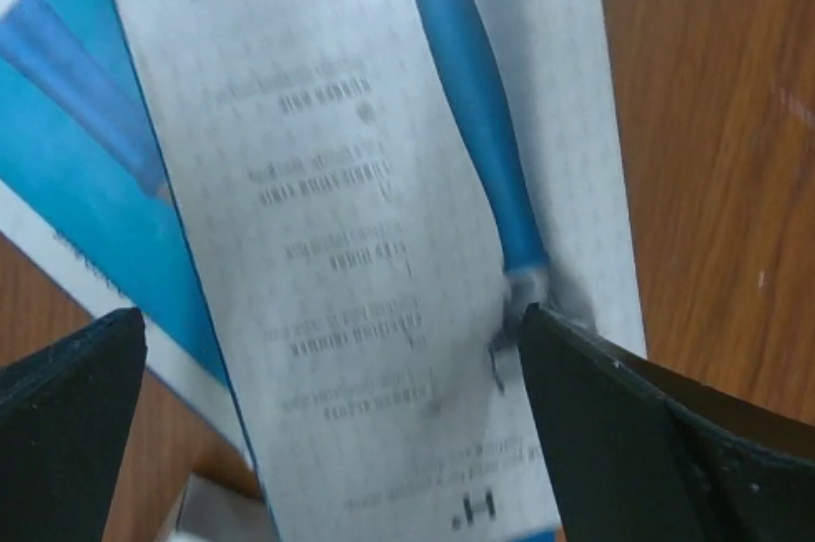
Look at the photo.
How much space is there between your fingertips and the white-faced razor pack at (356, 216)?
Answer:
2.7cm.
